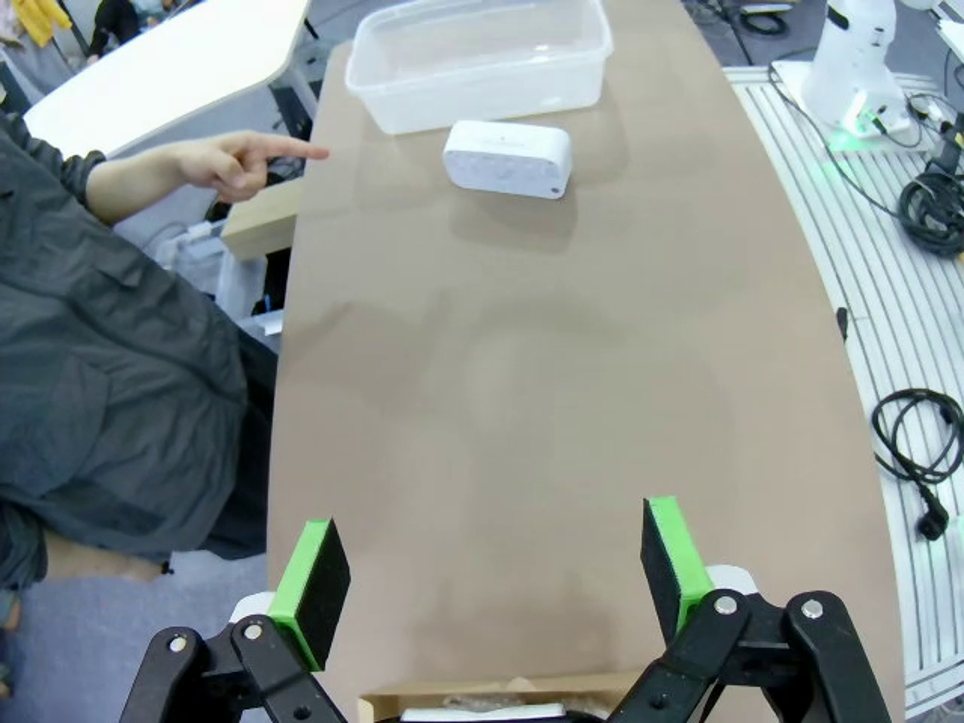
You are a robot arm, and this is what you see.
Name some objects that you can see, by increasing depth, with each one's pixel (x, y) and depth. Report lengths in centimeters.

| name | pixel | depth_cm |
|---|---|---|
| cardboard box | [606, 690] | 33.9 |
| white speaker | [497, 157] | 55.1 |
| white table | [902, 302] | 61.3 |
| clear plastic container | [416, 65] | 73.8 |
| white table | [210, 53] | 93.0 |
| wooden block | [259, 226] | 158.0 |

